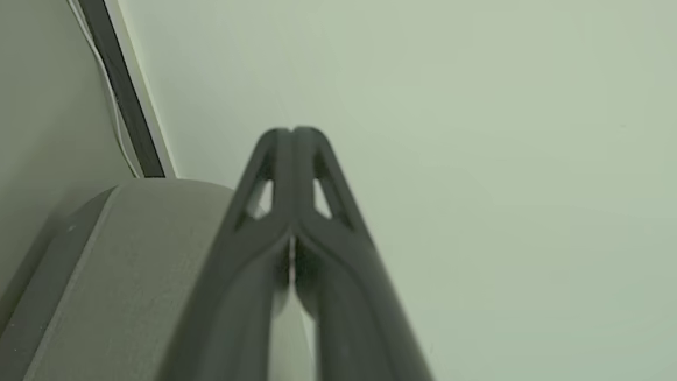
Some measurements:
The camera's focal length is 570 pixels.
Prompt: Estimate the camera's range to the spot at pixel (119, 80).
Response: 0.898m

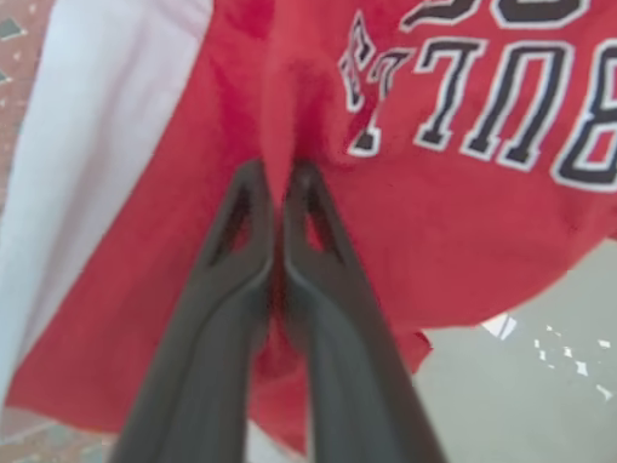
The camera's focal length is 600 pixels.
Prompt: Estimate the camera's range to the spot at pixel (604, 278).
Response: 0.167m

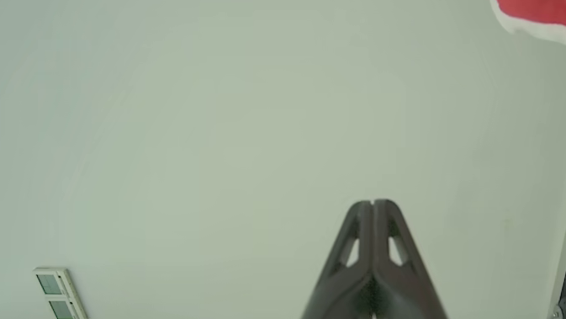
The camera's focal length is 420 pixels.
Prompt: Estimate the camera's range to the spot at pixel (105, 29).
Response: 0.760m

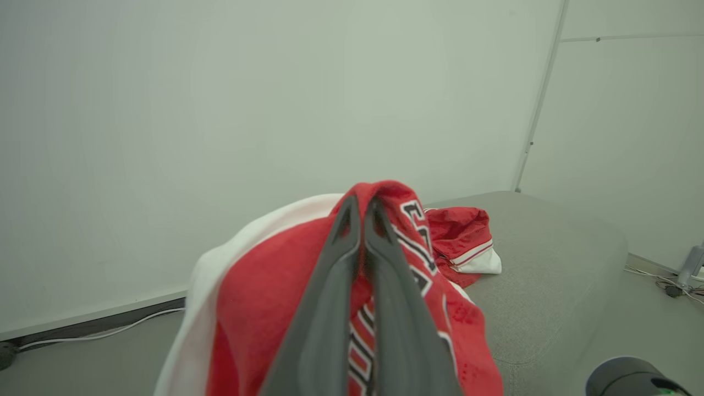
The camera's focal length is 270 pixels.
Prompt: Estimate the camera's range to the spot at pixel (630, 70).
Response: 1.069m

